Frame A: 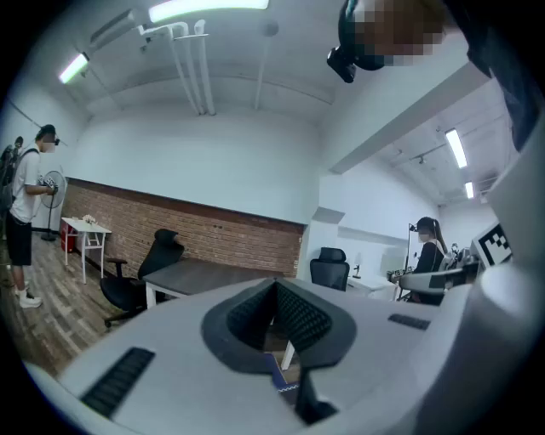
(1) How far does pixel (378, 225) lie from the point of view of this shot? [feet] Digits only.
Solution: 5.7
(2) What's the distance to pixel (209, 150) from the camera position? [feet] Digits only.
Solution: 4.6
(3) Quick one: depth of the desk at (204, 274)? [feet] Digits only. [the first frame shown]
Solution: 3.3
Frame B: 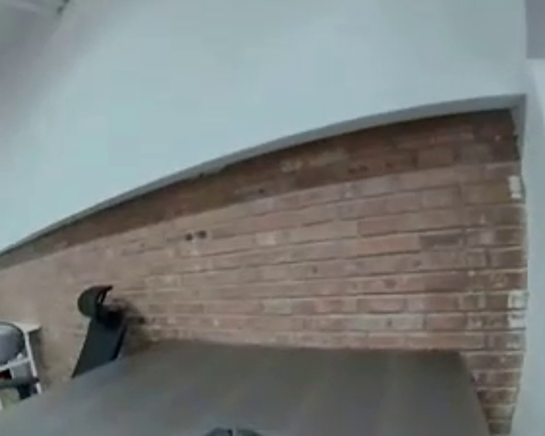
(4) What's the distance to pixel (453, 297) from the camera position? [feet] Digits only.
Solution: 2.5
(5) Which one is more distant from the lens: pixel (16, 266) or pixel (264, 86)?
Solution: pixel (16, 266)
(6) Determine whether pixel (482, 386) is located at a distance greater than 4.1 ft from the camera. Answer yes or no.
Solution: no
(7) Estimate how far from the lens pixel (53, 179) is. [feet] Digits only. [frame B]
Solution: 4.4
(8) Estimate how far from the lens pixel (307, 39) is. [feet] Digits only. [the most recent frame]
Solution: 2.6
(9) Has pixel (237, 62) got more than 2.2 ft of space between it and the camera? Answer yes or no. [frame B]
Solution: yes
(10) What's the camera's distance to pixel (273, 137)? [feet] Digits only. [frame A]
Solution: 5.2
